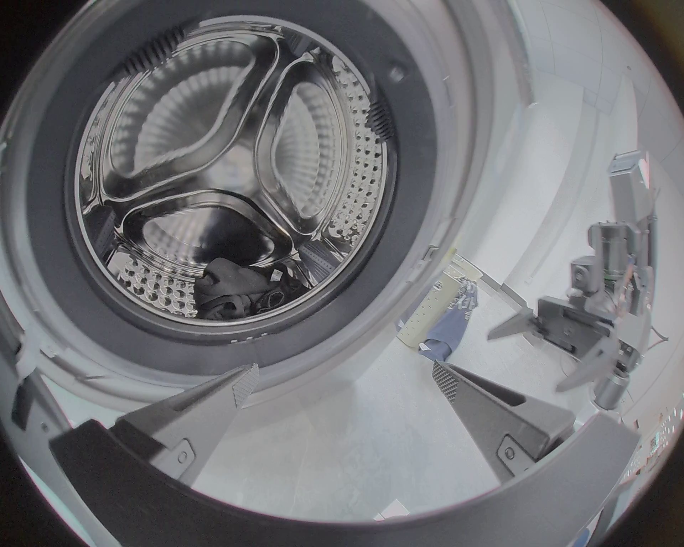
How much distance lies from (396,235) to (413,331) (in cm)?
58.3

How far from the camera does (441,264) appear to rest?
0.873ft

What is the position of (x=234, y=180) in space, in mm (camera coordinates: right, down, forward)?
(-192, -167, 284)

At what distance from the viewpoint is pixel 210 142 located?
0.718 feet

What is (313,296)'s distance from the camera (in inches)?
10.39

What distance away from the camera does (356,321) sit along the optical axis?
0.227 m

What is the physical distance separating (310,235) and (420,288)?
0.299m

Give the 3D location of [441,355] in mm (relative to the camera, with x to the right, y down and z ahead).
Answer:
(329, 273, 534)

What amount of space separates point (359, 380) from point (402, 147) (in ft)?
1.975

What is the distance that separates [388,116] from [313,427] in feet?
1.945

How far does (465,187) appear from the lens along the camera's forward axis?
0.583 feet

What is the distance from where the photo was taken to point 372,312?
0.240m

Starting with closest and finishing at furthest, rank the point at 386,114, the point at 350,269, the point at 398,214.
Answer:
the point at 386,114 < the point at 398,214 < the point at 350,269

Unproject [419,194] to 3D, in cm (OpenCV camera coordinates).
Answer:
(7.4, -7.5, 16.1)

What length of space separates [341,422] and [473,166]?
594 millimetres

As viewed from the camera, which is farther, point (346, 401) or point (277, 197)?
point (346, 401)

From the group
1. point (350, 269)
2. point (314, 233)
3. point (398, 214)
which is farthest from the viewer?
point (314, 233)

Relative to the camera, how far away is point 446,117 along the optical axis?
98 millimetres

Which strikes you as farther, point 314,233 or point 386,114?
point 314,233

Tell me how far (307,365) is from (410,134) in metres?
0.279

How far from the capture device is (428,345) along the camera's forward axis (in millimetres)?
561

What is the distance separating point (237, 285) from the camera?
0.239m

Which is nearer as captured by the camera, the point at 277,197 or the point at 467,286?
the point at 277,197
